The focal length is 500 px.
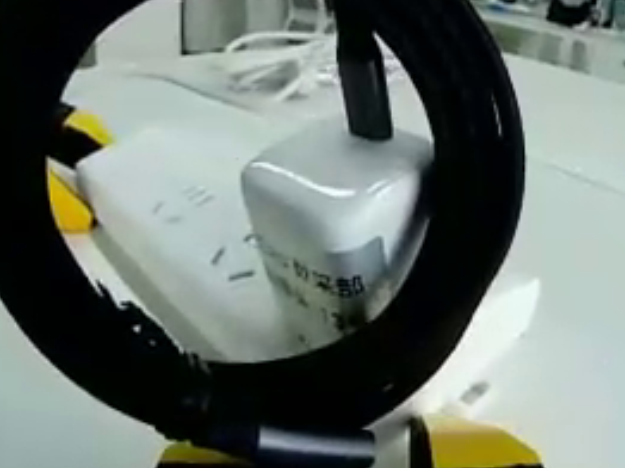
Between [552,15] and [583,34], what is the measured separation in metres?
0.646

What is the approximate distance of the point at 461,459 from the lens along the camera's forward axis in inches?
3.49

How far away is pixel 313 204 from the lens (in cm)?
8.9

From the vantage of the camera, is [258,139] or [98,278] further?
[258,139]

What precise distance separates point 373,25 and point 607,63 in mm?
2322

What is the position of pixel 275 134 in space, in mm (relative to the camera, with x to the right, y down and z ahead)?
(-28, -72, 365)

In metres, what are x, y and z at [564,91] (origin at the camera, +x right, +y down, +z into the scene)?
(0.339, -0.190, 0.602)

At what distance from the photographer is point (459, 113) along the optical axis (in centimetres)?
8.5

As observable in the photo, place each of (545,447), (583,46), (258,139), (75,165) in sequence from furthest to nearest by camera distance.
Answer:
1. (583,46)
2. (258,139)
3. (75,165)
4. (545,447)

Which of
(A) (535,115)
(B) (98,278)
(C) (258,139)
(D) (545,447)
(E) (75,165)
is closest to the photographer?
(D) (545,447)

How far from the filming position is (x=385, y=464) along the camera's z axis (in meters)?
0.126

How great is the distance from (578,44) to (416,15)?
244.8cm

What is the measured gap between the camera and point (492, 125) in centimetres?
8.5

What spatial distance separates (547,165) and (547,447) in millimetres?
255

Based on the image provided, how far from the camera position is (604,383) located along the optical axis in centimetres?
15.1

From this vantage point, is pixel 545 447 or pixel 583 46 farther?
pixel 583 46

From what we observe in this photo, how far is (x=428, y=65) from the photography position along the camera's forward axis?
0.264 feet

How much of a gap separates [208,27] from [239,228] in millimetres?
4499

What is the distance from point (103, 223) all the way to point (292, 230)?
0.156 metres

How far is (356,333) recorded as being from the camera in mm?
98

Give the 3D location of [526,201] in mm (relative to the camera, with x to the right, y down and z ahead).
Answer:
(125, -18, 279)

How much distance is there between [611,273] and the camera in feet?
0.697

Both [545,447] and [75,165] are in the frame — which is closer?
[545,447]
